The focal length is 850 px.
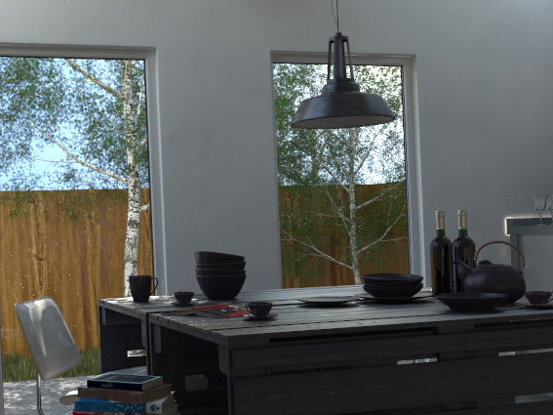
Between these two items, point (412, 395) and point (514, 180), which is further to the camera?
point (514, 180)

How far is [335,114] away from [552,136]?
2.91 meters

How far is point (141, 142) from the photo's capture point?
4.81 metres

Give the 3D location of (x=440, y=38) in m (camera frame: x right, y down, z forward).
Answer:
(1.00, -1.04, 5.57)

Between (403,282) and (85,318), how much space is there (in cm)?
203

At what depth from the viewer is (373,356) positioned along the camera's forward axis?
2585 mm

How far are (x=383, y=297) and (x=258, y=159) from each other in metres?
1.83

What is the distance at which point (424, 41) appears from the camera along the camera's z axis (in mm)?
5526

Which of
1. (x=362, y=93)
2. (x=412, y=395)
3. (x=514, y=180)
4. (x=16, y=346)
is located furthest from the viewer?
(x=514, y=180)

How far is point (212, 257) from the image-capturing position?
3.62m

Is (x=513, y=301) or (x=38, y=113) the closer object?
(x=513, y=301)

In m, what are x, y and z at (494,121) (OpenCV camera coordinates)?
(1.36, -0.54, 5.73)

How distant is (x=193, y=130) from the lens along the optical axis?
15.9 ft

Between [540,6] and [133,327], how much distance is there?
11.8 ft

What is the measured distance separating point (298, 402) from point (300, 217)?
2768 millimetres

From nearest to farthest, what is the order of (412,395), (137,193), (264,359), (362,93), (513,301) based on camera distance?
(264,359) < (412,395) < (513,301) < (362,93) < (137,193)

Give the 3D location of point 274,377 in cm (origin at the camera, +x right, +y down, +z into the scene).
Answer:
(-1, 48, 245)

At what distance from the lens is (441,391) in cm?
269

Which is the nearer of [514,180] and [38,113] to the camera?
[38,113]

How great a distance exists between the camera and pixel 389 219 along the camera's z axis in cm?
546

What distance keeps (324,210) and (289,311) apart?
2.20m

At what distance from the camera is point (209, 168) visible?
192 inches

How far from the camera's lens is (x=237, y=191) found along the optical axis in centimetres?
495
